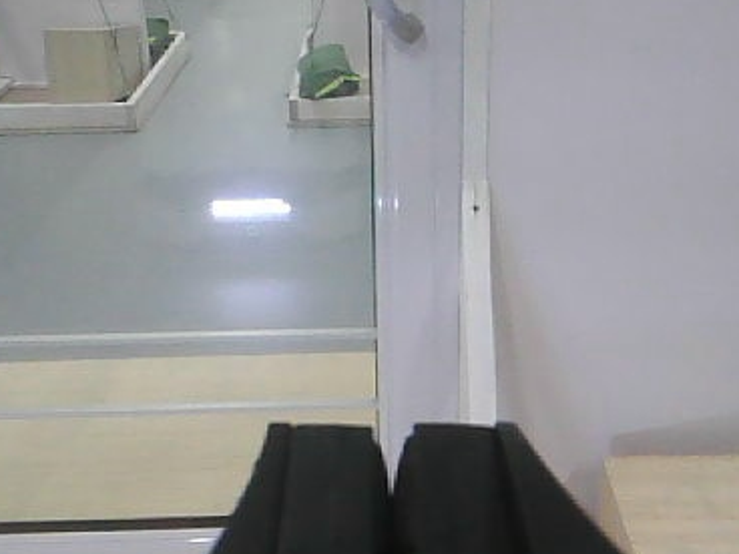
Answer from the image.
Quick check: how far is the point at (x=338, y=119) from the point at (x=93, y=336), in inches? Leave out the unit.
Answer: 16.3
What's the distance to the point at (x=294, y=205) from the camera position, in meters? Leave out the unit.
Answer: 1.195
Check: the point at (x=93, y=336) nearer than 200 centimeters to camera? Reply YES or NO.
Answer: YES
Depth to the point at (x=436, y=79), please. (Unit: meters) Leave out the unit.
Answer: 1.112
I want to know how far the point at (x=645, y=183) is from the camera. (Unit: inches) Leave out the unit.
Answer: 46.2
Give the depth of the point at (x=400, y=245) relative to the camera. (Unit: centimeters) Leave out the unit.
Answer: 119.9
